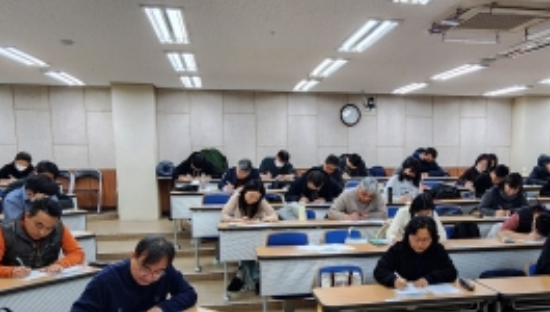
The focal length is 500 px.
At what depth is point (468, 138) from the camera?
14.2 m

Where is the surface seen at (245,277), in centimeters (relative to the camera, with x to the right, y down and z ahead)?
(-32, 150, 600)

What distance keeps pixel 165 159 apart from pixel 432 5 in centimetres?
933

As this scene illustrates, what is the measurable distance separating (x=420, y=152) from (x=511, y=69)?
2.99 m

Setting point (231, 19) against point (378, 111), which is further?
point (378, 111)

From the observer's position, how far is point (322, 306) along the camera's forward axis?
3.38 m

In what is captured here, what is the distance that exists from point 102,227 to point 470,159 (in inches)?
399

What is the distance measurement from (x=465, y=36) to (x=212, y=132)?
809cm

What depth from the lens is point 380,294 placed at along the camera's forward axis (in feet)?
11.5

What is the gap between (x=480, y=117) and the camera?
14.3m

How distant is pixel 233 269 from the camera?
6.98 meters

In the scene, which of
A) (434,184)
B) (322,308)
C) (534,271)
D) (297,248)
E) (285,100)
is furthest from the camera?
(285,100)

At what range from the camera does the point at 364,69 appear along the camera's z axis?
9269 millimetres

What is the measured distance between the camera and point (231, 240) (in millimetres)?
5671

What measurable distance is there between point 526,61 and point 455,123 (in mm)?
6260

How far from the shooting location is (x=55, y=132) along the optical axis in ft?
42.8

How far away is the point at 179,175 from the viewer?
11771mm

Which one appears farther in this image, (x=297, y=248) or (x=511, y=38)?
(x=511, y=38)

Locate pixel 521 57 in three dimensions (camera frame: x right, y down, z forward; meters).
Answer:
(3.89, -1.52, 7.63)

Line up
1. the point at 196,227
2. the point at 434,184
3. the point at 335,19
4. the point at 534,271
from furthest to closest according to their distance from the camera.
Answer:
1. the point at 434,184
2. the point at 196,227
3. the point at 335,19
4. the point at 534,271

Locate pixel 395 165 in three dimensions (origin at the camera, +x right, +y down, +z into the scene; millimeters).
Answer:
(3528, 305, 14032)

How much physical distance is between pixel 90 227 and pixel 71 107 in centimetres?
370

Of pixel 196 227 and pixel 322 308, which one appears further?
pixel 196 227
